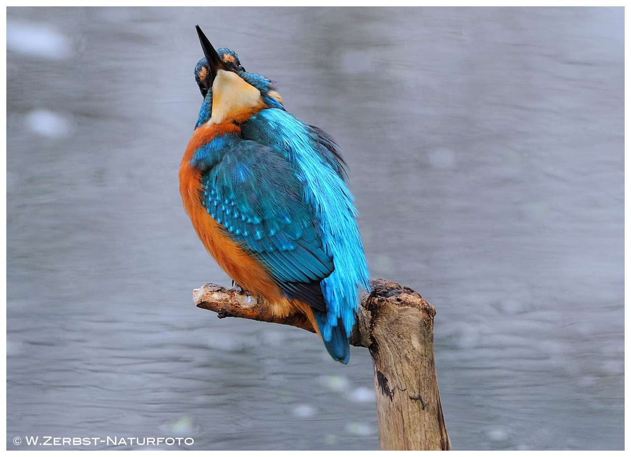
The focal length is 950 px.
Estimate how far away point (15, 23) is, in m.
0.50
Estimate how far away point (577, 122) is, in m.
0.51
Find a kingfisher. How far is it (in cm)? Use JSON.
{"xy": [273, 200], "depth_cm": 38.2}
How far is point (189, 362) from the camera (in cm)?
51.6
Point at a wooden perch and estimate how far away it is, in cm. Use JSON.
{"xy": [390, 355], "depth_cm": 38.6}
